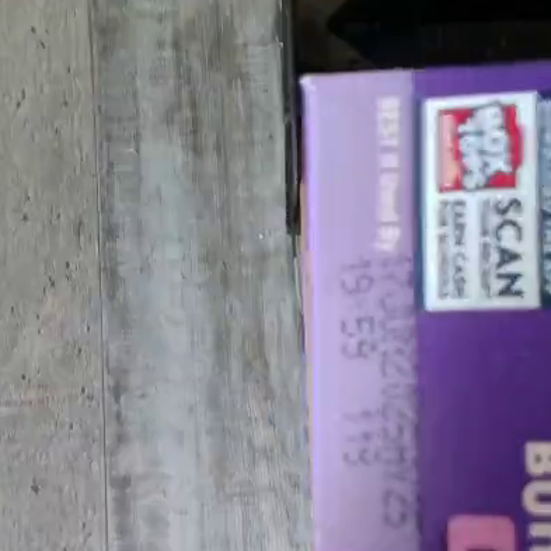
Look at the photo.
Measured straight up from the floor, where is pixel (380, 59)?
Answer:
123 millimetres
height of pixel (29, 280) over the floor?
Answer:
0 millimetres
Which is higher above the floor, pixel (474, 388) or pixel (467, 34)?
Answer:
Pixel (474, 388)
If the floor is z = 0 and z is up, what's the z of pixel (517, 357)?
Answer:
272 millimetres
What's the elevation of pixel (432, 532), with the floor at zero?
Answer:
268 millimetres
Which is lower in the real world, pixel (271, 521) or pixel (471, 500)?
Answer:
Pixel (271, 521)
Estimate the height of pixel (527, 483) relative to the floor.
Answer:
270 millimetres
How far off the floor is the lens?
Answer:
371 millimetres
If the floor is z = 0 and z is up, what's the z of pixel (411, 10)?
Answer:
140 millimetres
